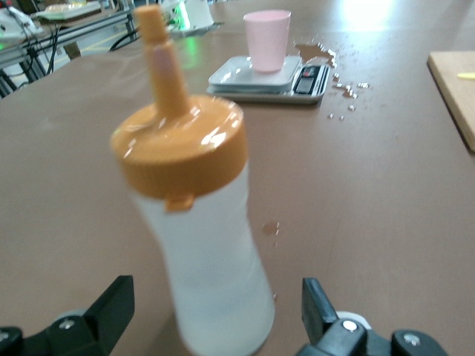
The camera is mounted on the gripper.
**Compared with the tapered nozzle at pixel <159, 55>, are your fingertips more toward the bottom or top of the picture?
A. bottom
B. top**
A. bottom

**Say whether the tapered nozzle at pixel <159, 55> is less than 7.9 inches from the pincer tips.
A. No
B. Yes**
B. Yes

